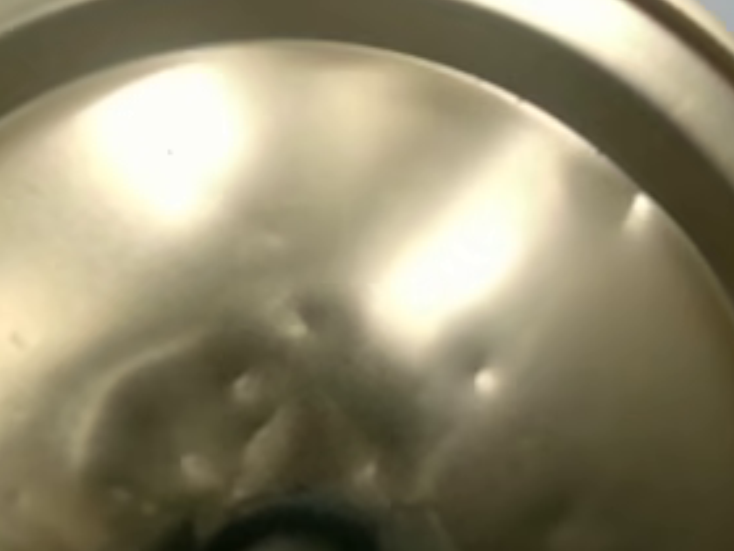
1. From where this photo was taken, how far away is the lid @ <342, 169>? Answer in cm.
15.9
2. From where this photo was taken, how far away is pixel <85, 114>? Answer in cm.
16.1
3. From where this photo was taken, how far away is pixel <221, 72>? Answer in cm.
16.1
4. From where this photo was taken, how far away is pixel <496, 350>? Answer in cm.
15.8
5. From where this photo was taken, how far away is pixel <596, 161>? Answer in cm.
16.1
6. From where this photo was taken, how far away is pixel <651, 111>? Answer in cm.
15.6
